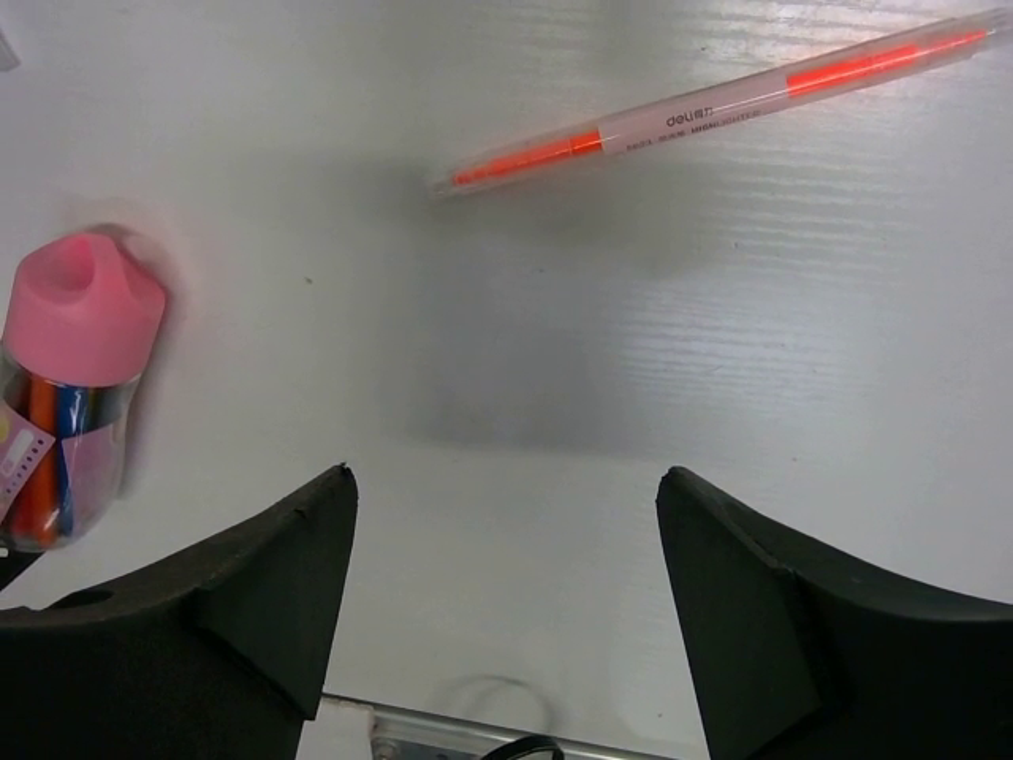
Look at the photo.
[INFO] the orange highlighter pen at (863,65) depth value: 153 millimeters
